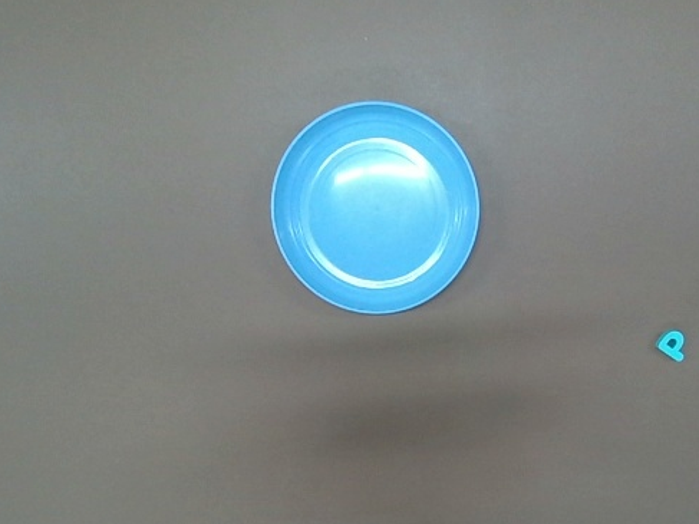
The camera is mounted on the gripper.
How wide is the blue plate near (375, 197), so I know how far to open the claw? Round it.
20 cm
